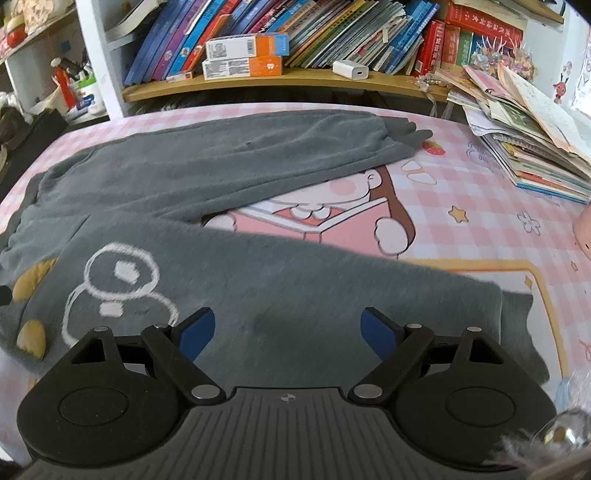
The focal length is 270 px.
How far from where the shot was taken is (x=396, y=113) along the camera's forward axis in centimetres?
41.0

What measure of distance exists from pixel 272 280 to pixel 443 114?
0.475 m

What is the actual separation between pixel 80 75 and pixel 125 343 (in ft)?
2.699

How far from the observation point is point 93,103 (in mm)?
472

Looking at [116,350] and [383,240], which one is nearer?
[116,350]

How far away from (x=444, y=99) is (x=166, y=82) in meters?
0.550

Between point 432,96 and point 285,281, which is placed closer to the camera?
point 285,281

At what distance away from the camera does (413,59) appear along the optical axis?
422 millimetres

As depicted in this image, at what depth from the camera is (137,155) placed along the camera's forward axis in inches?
13.12

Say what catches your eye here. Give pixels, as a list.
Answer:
- pink cup [585, 236]

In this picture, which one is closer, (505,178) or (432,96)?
(505,178)

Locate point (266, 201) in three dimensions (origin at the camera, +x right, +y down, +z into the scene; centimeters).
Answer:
(-2.0, -4.5, 27.5)

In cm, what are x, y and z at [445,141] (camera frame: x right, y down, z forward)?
(24.9, -16.2, 35.8)

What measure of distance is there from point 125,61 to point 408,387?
700mm

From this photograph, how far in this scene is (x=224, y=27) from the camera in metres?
0.392

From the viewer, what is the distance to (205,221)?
10.24 inches

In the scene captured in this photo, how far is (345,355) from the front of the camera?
0.172 meters

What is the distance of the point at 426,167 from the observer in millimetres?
312
